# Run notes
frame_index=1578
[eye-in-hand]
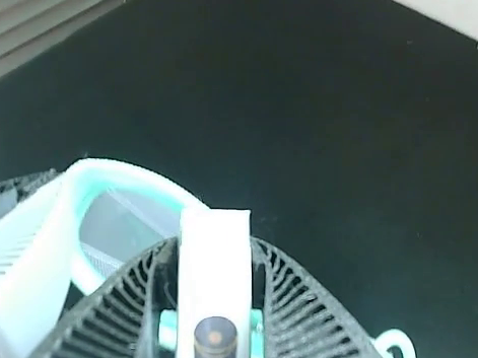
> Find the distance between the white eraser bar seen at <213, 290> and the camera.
about 113 mm
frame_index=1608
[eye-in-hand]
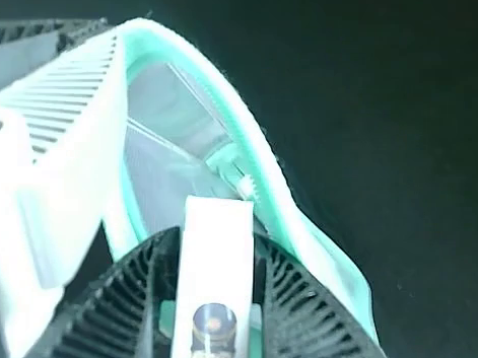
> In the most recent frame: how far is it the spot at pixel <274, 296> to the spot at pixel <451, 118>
about 291 mm
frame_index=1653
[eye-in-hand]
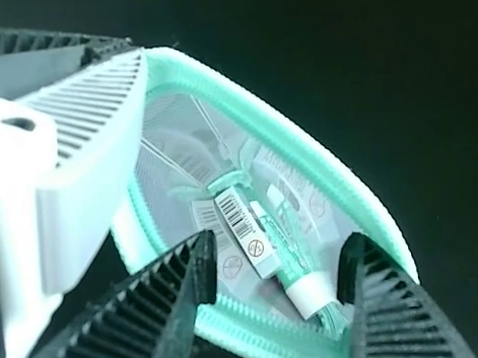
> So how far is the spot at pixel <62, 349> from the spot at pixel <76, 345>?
about 4 mm
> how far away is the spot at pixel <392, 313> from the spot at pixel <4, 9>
about 394 mm
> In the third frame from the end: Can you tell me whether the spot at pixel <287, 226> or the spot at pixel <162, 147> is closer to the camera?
the spot at pixel <287, 226>
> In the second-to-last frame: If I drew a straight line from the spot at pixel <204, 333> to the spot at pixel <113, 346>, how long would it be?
about 26 mm
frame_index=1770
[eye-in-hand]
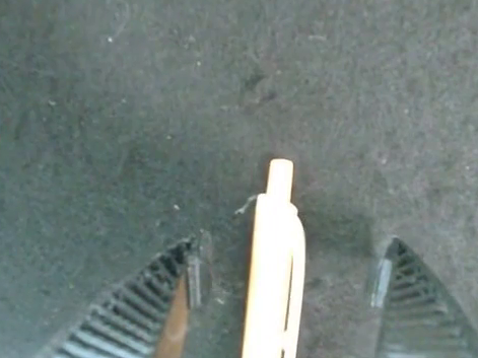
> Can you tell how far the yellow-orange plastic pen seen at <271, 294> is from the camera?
about 139 mm
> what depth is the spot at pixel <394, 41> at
about 122 mm
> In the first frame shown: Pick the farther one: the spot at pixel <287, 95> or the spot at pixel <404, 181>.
the spot at pixel <287, 95>
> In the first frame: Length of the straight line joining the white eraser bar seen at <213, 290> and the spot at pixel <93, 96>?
about 464 mm
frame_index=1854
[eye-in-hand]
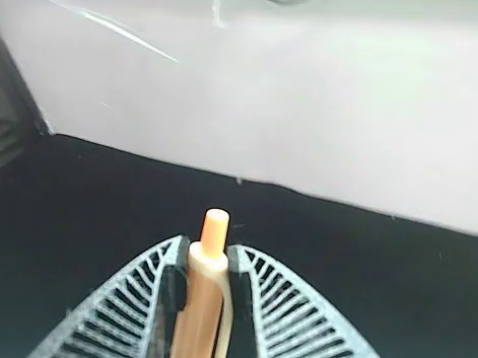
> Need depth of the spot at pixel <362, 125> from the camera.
about 443 mm
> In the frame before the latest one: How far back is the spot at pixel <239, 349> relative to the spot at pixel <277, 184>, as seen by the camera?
about 26 mm
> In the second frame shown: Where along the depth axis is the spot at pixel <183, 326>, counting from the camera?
about 108 mm
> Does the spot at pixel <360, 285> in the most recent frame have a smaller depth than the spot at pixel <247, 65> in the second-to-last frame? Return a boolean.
false
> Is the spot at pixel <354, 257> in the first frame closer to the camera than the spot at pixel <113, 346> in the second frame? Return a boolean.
false
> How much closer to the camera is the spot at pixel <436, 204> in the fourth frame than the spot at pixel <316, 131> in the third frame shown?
227 mm
